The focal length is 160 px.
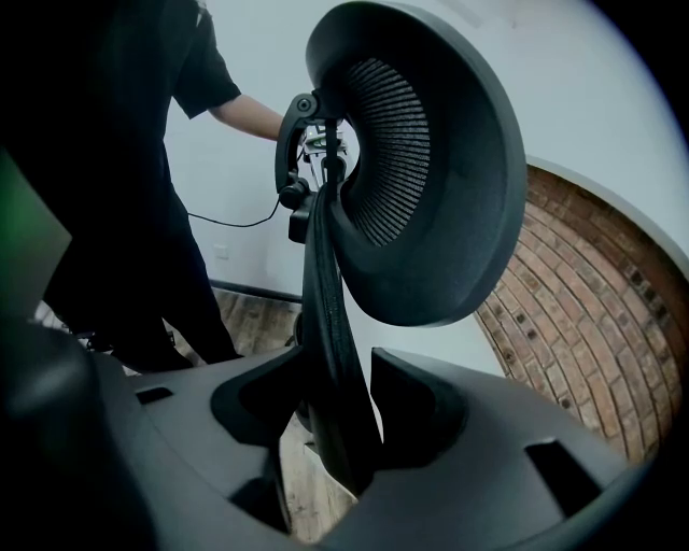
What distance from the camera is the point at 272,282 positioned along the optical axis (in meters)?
1.139

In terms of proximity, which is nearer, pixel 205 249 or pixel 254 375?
pixel 254 375

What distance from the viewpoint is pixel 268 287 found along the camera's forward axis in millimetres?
1168

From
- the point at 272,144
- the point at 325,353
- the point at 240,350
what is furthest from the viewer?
the point at 240,350

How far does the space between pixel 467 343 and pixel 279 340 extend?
42.12 inches

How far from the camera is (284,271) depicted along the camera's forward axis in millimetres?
1086

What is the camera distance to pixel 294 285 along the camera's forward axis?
117.1 cm

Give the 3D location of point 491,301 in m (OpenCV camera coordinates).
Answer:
(0.663, 0.135, 0.571)

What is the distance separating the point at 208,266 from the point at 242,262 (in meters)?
0.306

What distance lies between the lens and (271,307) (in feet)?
3.887

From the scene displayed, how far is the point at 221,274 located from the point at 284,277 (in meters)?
0.501

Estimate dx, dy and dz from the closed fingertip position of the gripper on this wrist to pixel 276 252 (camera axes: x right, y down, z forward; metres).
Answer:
(-0.415, -0.175, 0.880)

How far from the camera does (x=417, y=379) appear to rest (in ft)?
0.179

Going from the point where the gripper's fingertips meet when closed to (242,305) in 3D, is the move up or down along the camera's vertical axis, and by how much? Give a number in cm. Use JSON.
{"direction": "down", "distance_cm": 20.0}

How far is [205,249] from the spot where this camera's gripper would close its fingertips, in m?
1.252

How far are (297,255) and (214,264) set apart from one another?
0.632 meters

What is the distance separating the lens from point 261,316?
109.6 cm

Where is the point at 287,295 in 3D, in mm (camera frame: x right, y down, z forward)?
(-426, 186, 1226)

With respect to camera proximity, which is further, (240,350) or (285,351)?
(240,350)

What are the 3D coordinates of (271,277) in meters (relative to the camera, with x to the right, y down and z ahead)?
(-0.505, 0.039, 1.107)

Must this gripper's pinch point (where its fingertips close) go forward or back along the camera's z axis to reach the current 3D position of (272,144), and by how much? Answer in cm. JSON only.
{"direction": "forward", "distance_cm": 51.9}

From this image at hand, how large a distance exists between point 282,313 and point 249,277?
0.370 meters

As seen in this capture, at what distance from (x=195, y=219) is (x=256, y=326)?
0.824m

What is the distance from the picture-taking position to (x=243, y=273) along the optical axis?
3.502ft

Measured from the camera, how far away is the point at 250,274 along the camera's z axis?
1.080 m

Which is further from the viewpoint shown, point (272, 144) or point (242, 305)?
point (242, 305)

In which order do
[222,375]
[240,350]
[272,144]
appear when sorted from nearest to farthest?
[222,375], [272,144], [240,350]
